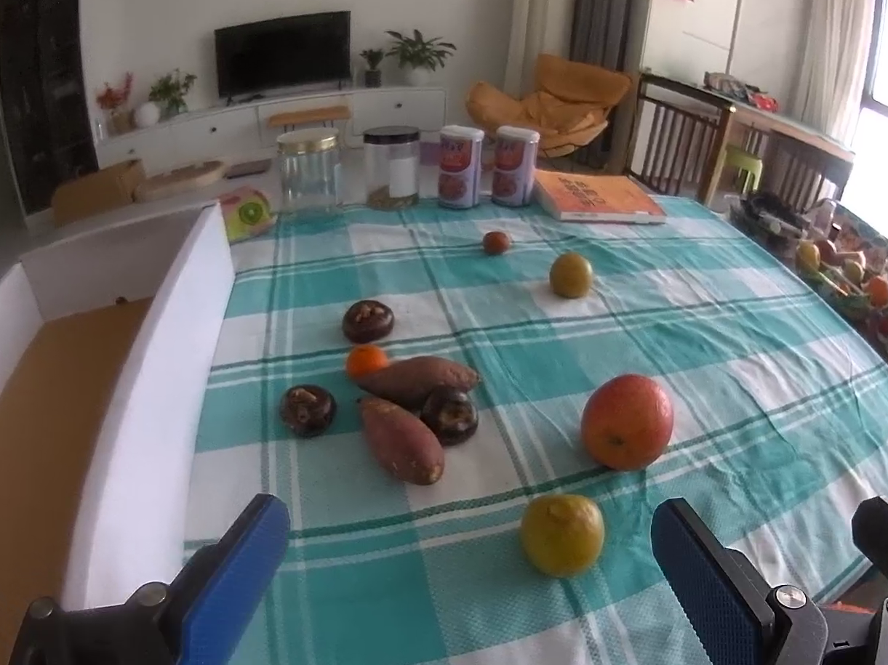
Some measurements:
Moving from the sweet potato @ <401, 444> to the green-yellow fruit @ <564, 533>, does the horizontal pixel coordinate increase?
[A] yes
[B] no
[A] yes
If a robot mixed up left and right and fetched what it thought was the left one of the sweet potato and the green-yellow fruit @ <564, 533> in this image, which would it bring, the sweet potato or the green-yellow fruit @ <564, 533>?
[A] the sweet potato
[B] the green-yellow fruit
[B] the green-yellow fruit
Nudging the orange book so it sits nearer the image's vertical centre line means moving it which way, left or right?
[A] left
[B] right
[A] left
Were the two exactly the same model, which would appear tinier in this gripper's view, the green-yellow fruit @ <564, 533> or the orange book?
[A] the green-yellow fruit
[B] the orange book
[B] the orange book
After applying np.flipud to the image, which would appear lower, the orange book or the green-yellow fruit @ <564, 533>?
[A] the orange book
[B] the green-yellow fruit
[A] the orange book
